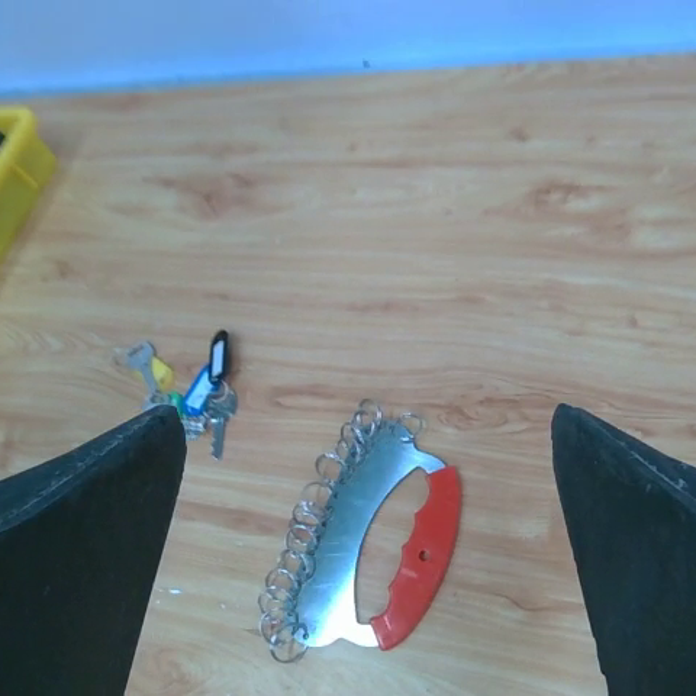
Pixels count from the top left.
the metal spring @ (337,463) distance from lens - 43.3 centimetres
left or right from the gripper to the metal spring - left
